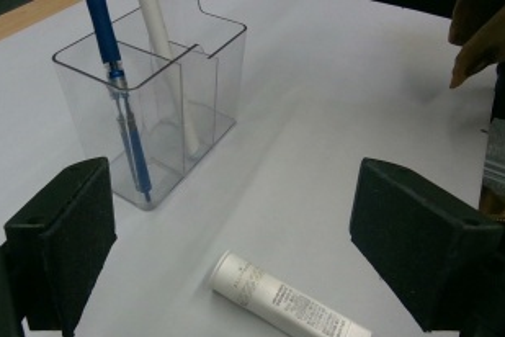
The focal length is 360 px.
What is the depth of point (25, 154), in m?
0.292
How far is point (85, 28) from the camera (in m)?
0.428
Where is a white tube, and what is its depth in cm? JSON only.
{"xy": [291, 310], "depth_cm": 19.0}
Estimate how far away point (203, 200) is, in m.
0.265
